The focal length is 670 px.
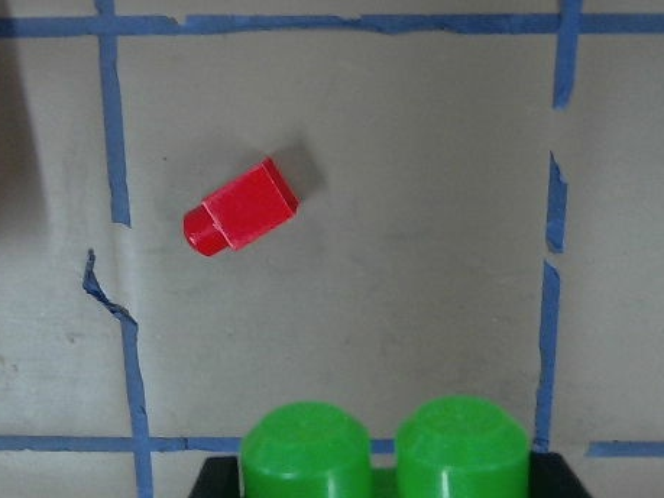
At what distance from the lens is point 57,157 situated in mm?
364

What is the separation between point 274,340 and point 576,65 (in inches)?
8.71

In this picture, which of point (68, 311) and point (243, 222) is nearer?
point (243, 222)

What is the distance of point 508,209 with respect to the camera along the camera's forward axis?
366mm

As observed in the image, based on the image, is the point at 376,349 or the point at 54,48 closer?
the point at 54,48

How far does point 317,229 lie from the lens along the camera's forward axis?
1.218 ft

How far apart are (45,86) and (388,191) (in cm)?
19.0

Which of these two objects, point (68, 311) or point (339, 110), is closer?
point (339, 110)

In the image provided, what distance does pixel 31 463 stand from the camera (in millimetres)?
411

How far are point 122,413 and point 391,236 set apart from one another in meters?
0.19

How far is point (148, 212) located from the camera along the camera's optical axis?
37.1cm

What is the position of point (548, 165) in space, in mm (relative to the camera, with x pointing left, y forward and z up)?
(-116, 360, 45)

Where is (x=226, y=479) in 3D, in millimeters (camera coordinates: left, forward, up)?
(22, 143, -49)

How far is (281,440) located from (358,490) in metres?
0.02

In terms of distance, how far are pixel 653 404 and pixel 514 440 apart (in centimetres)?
31.1

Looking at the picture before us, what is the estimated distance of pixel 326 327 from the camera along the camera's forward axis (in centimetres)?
38.5

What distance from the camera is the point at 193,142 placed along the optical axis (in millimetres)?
361

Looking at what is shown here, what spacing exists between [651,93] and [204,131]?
0.23 metres

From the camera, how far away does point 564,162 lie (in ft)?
1.18

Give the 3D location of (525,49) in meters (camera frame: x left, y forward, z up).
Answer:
(-0.100, 0.345, 0.102)

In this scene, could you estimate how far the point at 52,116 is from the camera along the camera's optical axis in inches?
14.11
